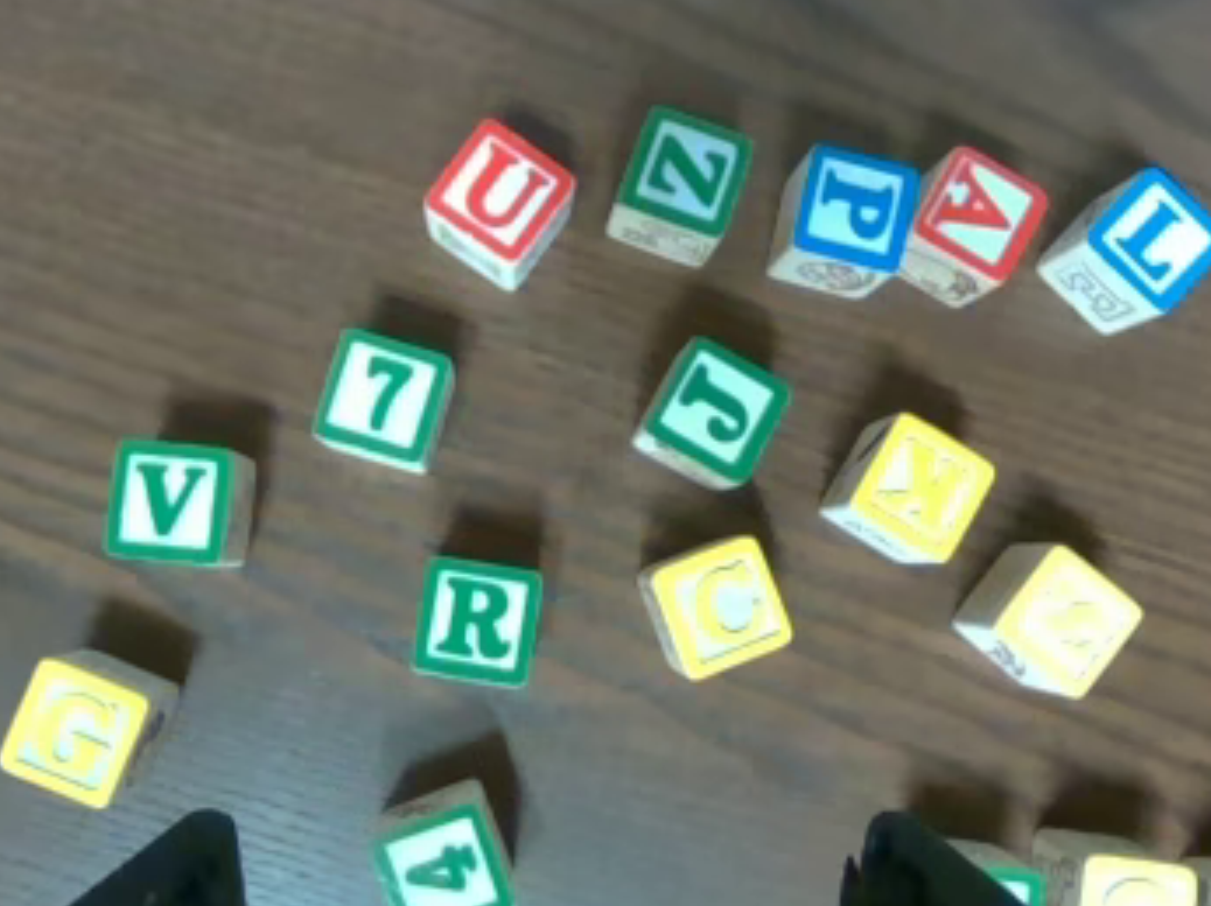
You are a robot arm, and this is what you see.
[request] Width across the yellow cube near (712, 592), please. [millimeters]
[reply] about 32 millimeters
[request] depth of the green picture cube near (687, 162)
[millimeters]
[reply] about 302 millimeters
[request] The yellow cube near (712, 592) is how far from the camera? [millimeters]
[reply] about 293 millimeters
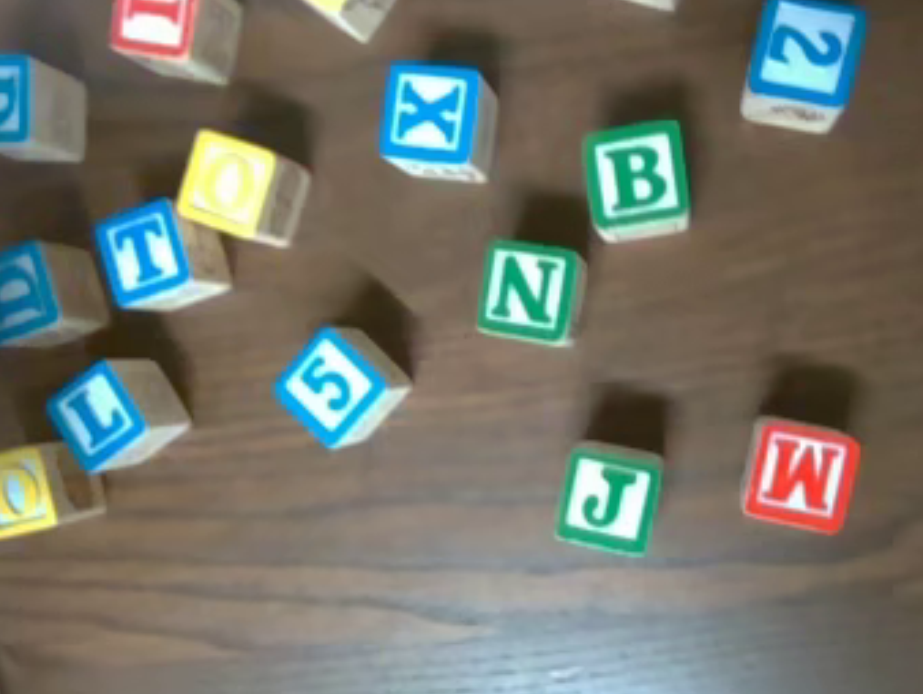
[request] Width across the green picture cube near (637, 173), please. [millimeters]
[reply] about 30 millimeters
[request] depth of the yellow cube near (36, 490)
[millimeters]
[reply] about 317 millimeters
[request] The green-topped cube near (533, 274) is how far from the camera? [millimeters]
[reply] about 281 millimeters
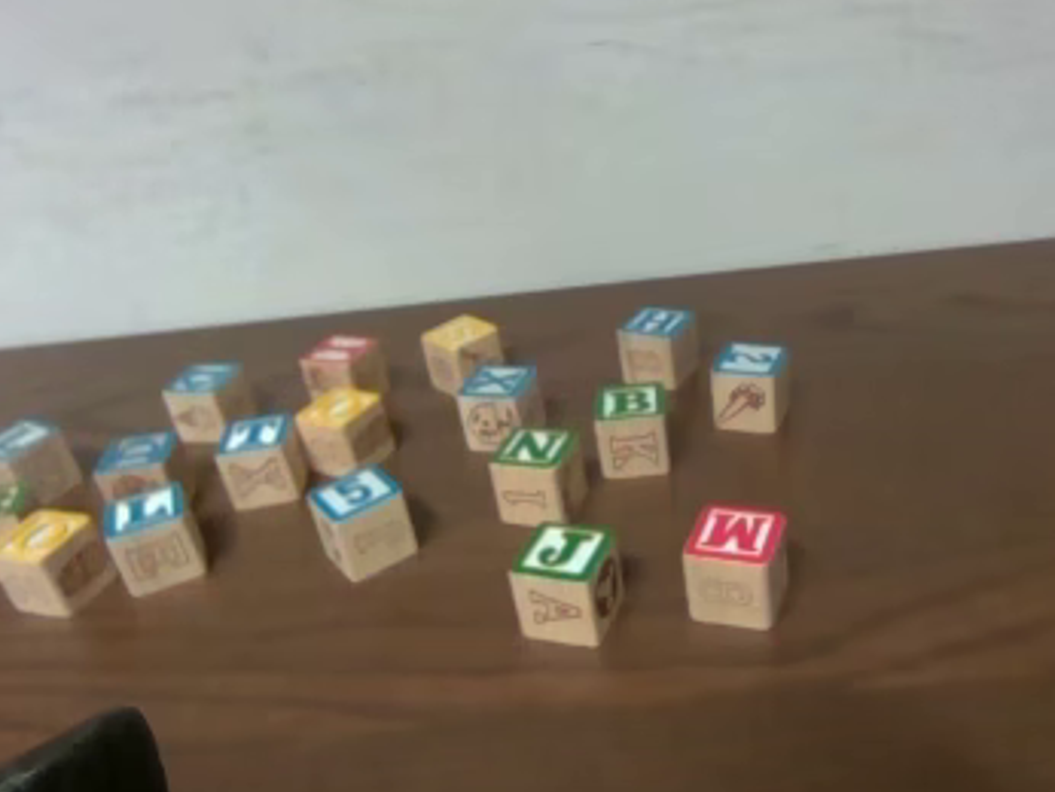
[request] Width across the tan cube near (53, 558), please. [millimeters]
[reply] about 42 millimeters
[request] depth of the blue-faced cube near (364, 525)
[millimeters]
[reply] about 380 millimeters
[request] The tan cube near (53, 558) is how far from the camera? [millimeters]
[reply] about 379 millimeters
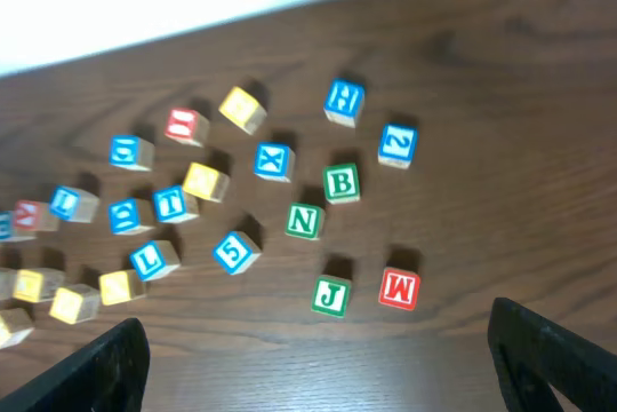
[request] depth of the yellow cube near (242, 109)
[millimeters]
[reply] about 361 millimeters
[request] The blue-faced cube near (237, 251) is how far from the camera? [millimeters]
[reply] about 347 millimeters
